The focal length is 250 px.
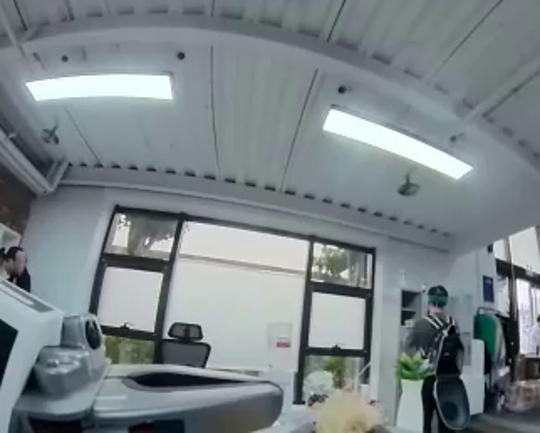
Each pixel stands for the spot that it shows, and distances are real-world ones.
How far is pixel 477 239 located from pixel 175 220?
13.582 feet

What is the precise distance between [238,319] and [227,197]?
1460 millimetres

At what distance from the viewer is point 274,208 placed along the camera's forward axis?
10.741 feet

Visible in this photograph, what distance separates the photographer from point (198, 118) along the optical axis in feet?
7.994

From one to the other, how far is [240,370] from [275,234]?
1.791 meters

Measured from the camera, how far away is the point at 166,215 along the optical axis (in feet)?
11.263

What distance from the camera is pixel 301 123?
2282 millimetres

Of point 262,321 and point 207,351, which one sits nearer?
point 207,351

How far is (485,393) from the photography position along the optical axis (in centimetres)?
209.8

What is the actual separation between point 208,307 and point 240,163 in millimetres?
1685

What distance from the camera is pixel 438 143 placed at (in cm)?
199.8

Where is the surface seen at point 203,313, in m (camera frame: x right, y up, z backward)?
(-0.836, -1.098, -2.953)

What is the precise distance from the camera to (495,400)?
2.016m

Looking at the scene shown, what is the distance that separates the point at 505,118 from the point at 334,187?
6.160 feet

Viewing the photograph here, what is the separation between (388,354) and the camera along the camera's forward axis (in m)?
2.366

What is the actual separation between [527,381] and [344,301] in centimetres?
317.2

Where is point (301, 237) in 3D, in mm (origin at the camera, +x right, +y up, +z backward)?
(412, -274, -3469)

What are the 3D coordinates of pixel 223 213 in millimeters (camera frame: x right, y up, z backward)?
(-571, 39, -3327)

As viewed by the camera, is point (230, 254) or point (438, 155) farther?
point (230, 254)

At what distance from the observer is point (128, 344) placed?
2731 millimetres

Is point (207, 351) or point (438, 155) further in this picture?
point (207, 351)
